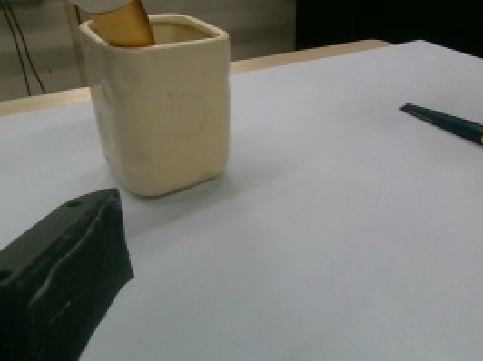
Input: Stitching this image onto the right end of a panorama, would the cream square cup sit nearer the stitch line than the far edge?
Output: yes
Input: The cream square cup never gets reached by a sideways scan starting at the image centre if the scan goes which way, left or right?
Output: right
